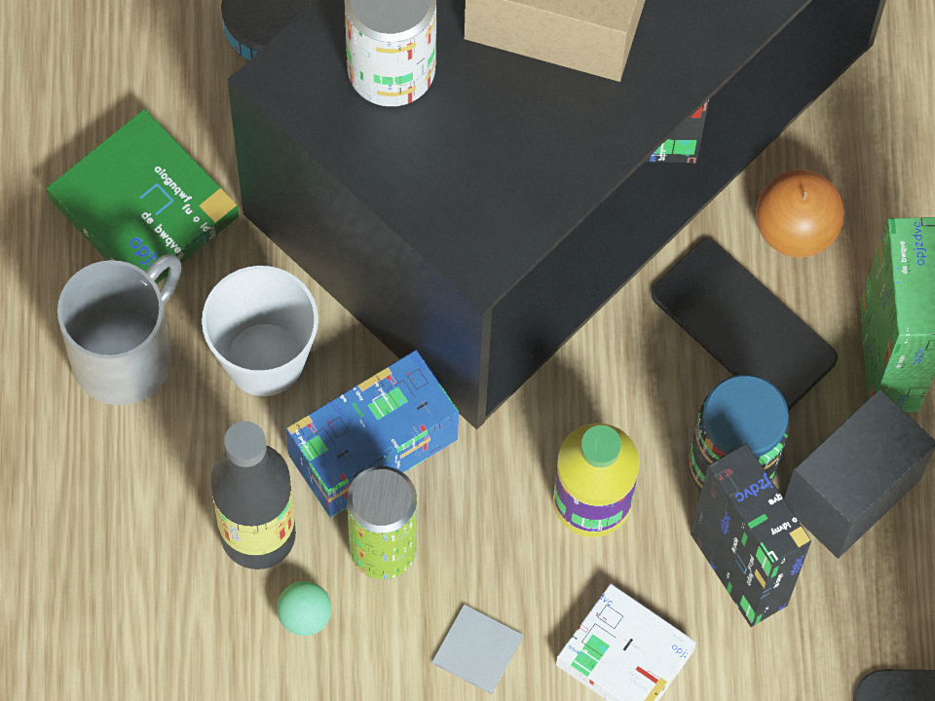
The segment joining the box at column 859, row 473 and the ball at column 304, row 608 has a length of 44 cm.
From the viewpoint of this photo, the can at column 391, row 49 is 250 cm away.
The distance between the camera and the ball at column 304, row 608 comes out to 270 cm.
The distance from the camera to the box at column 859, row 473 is 269 cm.
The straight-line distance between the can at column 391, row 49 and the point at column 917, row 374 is 52 cm.
